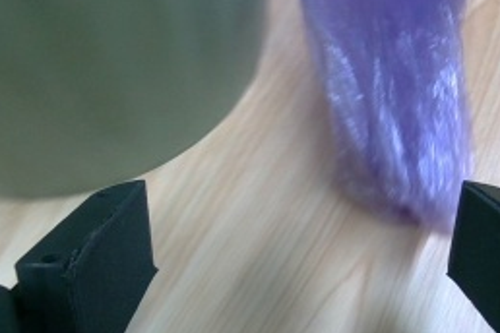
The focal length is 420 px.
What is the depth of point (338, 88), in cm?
14.2
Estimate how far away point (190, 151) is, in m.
0.153
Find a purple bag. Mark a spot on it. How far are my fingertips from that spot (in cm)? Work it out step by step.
Where the fingertips would meet: pixel (305, 229), depth ≈ 11.4 cm
Purple bag: pixel (382, 12), depth ≈ 15.2 cm
Ahead = object depth − fingertip depth = 15.2 − 11.4 = 3.8 cm
Right of the fingertips ≈ 3.2 cm
Down from the fingertips ≈ -7.6 cm
Straight-line distance = √(ahead² + right² + down²) = √(3.8² + 3.2² + (-7.6)²) = 9.1 cm
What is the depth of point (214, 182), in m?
0.147
